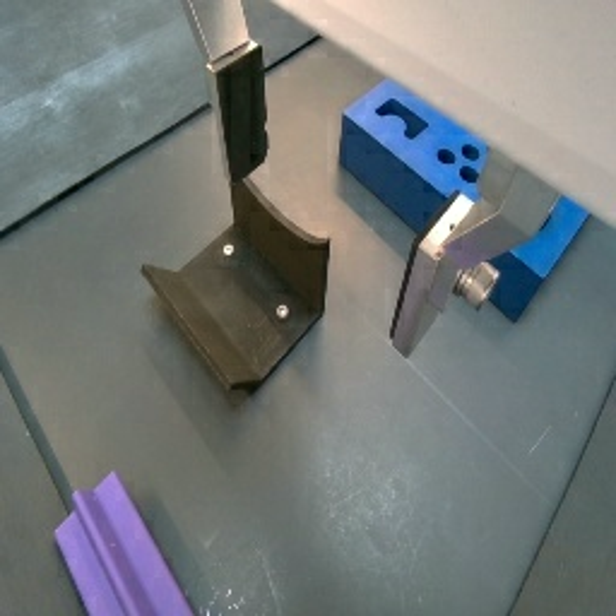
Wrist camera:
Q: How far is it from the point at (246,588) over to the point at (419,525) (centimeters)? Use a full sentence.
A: A straight line from the point at (246,588) to the point at (419,525) would be 12.4 cm long.
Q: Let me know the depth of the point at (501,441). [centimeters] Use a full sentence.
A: From the lens, the point at (501,441) is about 29.4 cm away.
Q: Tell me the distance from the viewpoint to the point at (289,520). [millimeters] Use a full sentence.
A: Relative to the camera, the point at (289,520) sits at a depth of 267 mm.
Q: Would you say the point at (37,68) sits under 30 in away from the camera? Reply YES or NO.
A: YES
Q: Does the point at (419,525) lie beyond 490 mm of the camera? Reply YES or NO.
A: NO
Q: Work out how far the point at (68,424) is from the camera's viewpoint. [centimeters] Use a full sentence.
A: The point at (68,424) appears at a camera distance of 29.5 cm.
